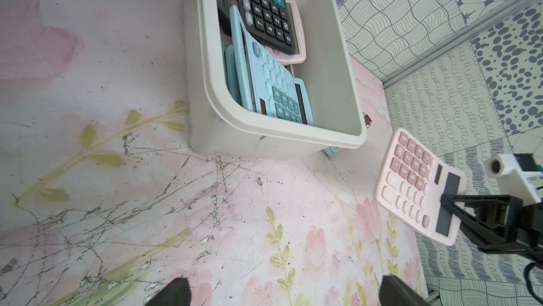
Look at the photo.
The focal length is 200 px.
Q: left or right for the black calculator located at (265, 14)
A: I'm going with left.
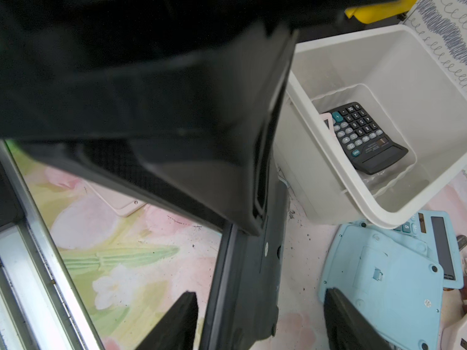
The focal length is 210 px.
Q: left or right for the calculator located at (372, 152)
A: I'm going with right.
